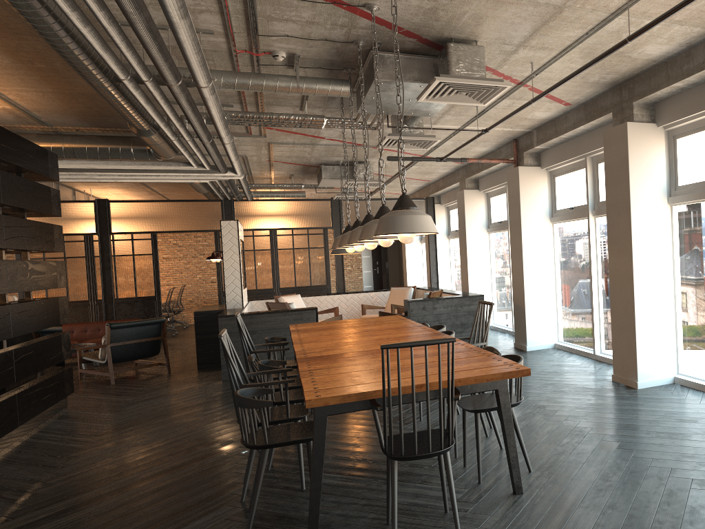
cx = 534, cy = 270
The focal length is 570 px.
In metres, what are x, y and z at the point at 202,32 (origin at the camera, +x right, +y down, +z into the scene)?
(-2.33, -1.67, 4.02)

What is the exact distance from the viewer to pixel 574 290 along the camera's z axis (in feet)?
26.3

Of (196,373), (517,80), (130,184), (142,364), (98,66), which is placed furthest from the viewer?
(130,184)

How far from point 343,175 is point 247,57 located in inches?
213

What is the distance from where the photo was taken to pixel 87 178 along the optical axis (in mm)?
7568

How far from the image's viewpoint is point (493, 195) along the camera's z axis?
35.4 feet

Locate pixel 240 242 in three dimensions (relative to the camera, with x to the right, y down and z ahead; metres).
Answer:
(-4.38, -0.42, 8.55)

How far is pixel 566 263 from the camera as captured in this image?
8.20m

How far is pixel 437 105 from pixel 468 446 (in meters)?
3.14

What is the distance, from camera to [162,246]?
1458cm

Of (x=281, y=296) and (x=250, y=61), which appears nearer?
(x=250, y=61)

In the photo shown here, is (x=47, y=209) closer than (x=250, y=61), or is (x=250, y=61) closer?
(x=250, y=61)

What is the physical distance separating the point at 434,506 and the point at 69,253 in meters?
11.3

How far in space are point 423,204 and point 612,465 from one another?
9.61 m

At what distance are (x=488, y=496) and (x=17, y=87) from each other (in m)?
5.47

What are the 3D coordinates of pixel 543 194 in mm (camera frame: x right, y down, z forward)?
(134, -1109, 8395)

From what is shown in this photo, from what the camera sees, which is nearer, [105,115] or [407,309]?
[105,115]

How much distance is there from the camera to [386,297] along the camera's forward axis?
1147 centimetres

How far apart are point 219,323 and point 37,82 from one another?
325 cm

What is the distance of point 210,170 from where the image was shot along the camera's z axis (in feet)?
25.1

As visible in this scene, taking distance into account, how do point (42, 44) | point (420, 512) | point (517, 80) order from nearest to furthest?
point (420, 512) < point (42, 44) < point (517, 80)

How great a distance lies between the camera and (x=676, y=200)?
5833 millimetres

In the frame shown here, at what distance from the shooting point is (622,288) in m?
5.91
